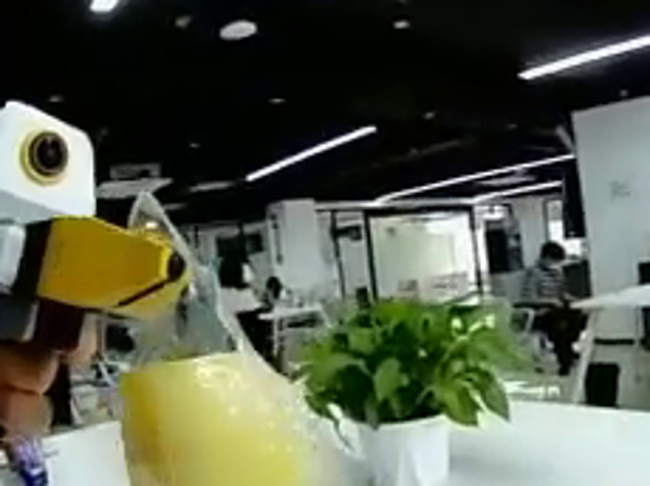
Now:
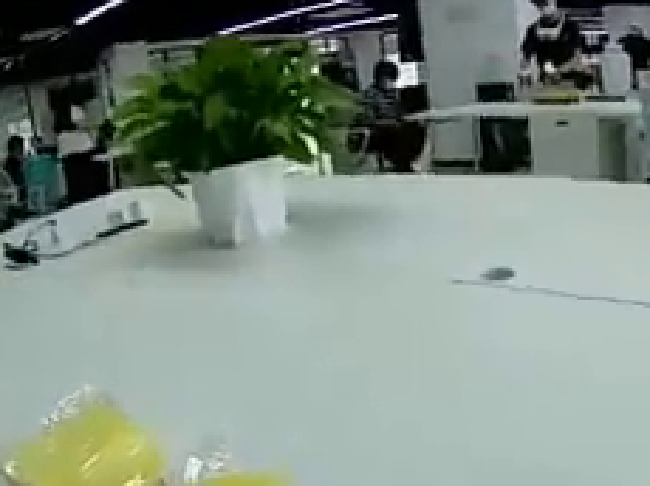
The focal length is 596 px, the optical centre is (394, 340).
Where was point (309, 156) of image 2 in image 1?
[473, 413]
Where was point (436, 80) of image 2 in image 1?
[599, 258]
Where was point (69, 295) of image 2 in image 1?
out of view
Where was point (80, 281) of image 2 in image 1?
out of view
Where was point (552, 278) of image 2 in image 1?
out of view
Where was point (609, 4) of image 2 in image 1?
out of view
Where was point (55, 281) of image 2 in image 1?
out of view
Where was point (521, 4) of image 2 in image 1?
out of view
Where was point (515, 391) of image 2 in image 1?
out of view
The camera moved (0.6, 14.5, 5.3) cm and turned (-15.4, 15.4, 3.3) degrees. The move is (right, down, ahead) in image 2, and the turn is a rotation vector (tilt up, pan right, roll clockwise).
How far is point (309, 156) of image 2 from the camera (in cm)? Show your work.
Match in image 1: (473, 413)
Lens distortion: too large to triangulate
Estimated depth ~ 85.2 cm
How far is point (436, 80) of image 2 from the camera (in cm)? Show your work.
Match in image 1: (599, 258)
Lens distortion: too large to triangulate
Estimated depth ~ 549.3 cm
